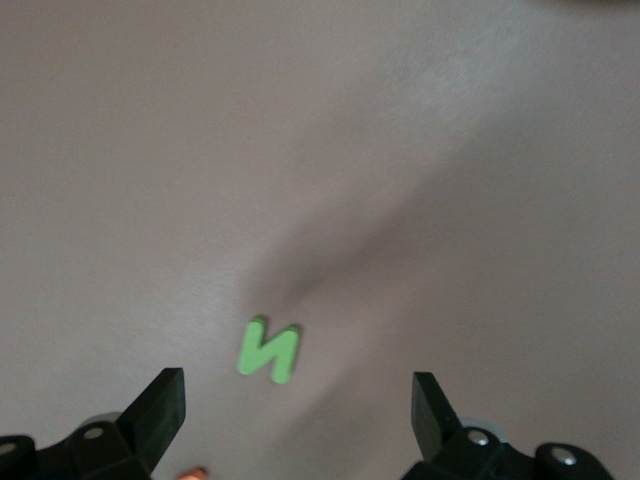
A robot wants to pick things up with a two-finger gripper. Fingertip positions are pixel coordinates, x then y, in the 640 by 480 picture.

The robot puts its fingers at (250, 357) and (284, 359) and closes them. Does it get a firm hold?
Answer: No

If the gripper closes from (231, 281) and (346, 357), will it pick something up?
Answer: No

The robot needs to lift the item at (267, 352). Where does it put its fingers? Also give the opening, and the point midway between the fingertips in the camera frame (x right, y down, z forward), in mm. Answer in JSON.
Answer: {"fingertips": [[226, 339], [312, 359]], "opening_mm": 52, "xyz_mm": [-32, 62, 227]}

